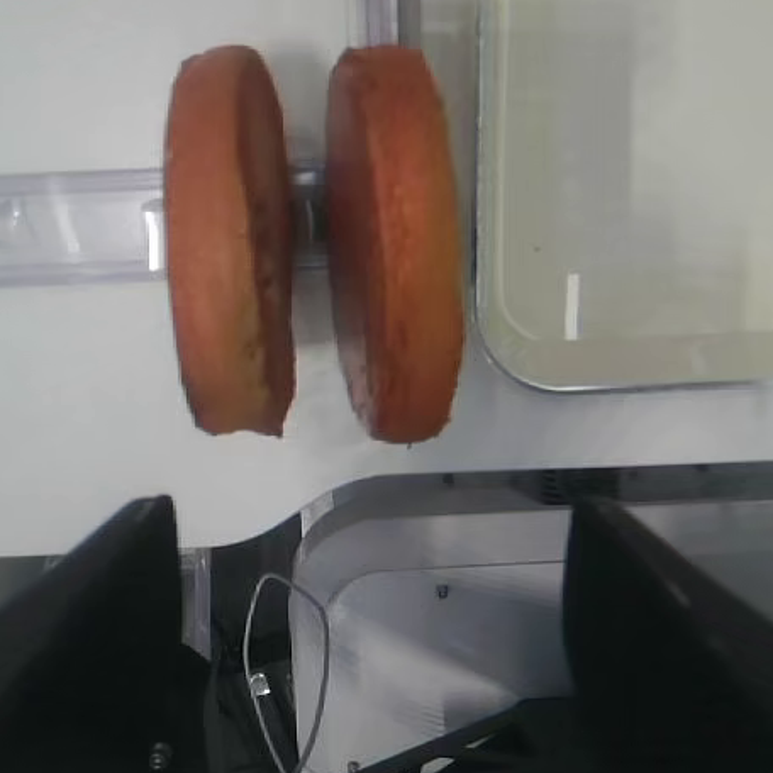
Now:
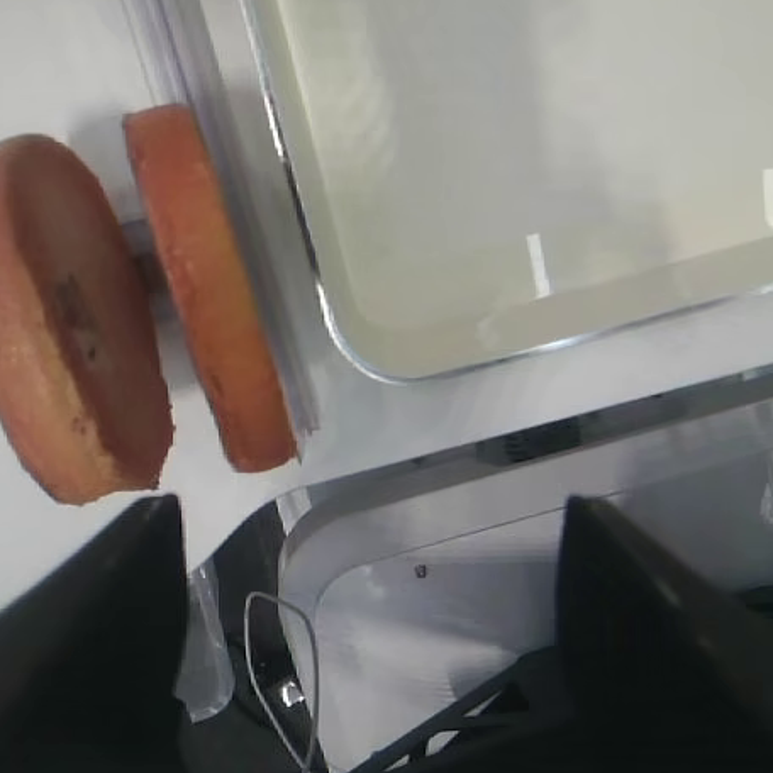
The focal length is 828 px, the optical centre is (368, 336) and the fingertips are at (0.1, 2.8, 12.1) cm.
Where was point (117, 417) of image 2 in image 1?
[275, 353]
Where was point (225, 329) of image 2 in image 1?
[427, 281]
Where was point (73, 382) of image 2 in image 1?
[257, 303]
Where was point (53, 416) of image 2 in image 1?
[229, 333]
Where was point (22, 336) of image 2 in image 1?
[222, 243]
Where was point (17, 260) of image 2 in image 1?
[234, 165]
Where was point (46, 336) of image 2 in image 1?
[244, 249]
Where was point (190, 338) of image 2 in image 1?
[387, 284]
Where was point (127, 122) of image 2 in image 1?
[356, 55]
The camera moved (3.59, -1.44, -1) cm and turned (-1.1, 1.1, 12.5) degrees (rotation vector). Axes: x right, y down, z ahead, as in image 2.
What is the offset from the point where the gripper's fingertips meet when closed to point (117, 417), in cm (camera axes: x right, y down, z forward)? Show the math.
In image 1: (275, 353)
Lens distortion: small
With the camera's turn undone = (275, 353) rotated by (1.1, -1.1, -12.5) degrees = (263, 359)
Parallax in x = 263 - 117 = 146 px
Pixels from centre = 263 - 368 = -105 px
Depth = (focal length * move right - pixels from centre * move ahead) / parallax = (828 * 3.59 - (-105) * (-1)) / 146 = (2972.52 - 105) / 146 = 2867.52 / 146 = 19.6 cm
Right of the camera = (x - centre x) * depth / focal length = (117 - 368) * 19.6 / 828 = -5.9 cm
Down from the camera = (y - centre y) * depth / focal length = (417 - 336) * 19.6 / 828 = 1.9 cm
From the fingertips = (right, down, depth) - fingertips = (-5.9, 1.9, 19.6) - (0.1, 2.8, 12.1) = (-6.0, -0.9, 7.5) cm
Between the fingers? no
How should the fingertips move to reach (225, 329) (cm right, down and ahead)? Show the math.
In image 1: (427, 281)
Lens distortion: small
With the camera's turn undone = (427, 281) rotated by (1.1, -1.1, -12.5) degrees = (396, 255)
Parallax in x = 396 - 225 = 171 px
Pixels from centre = 396 - 368 = 28 px
Depth = (focal length * move right - pixels from centre * move ahead) / parallax = (828 * 3.59 - 28 * (-1)) / 171 = (2972.52 - (-28)) / 171 = 3000.52 / 171 = 17.5 cm
Right of the camera = (x - centre x) * depth / focal length = (225 - 368) * 17.5 / 828 = -3.0 cm
Down from the camera = (y - centre y) * depth / focal length = (329 - 336) * 17.5 / 828 = -0.1 cm
From the fingertips = (right, down, depth) - fingertips = (-3.0, -0.1, 17.5) - (0.1, 2.8, 12.1) = (-3.1, -2.9, 5.4) cm
Between the fingers? no
